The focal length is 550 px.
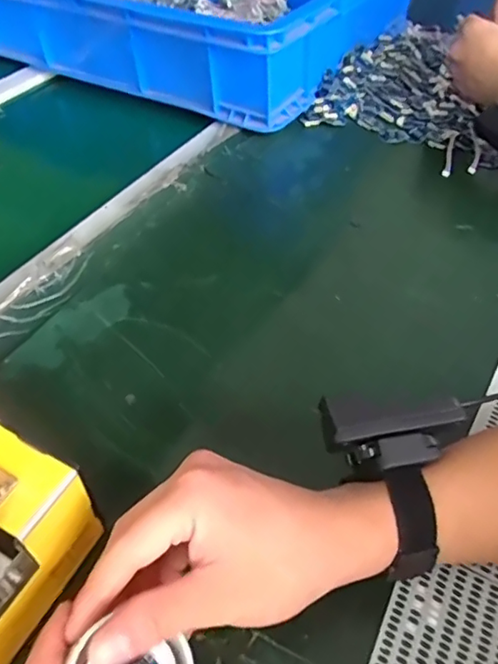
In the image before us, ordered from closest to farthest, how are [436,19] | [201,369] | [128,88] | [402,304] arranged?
[201,369], [402,304], [128,88], [436,19]

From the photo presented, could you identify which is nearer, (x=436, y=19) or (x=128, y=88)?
(x=128, y=88)

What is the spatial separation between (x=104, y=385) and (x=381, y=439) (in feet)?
0.708

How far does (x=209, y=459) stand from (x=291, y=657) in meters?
0.110

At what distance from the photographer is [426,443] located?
286 millimetres

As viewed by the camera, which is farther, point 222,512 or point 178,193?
point 178,193

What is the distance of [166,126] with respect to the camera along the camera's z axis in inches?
30.03

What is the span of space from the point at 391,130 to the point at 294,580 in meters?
0.549

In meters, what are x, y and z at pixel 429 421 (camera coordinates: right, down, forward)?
(0.093, 0.045, 0.287)

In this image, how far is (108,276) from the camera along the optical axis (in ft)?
1.601

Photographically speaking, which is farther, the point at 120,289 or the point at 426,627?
the point at 120,289

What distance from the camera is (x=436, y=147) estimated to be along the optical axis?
630mm

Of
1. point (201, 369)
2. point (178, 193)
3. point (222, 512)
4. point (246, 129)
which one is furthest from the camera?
point (246, 129)

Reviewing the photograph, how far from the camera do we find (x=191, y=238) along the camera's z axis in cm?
53.1

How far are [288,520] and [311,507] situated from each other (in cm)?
1.7

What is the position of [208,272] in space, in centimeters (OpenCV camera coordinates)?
(-3.6, -5.4, 49.6)

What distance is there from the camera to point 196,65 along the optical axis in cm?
62.0

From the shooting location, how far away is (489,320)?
0.457 meters

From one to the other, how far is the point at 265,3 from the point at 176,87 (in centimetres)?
29.7

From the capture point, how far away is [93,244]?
495 mm

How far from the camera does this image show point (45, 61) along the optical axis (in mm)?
774

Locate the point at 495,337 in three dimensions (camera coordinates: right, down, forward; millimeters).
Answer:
(198, 4, 446)

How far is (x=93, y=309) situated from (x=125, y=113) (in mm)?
440
